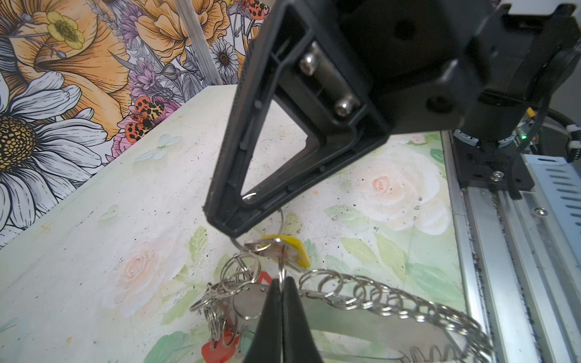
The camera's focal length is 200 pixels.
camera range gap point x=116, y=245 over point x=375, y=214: 0.058 m
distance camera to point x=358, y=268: 0.229 m
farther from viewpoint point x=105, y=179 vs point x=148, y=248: point x=105, y=179
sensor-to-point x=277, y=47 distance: 0.071 m
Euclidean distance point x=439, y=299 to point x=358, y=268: 0.075 m
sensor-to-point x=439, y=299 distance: 0.196 m
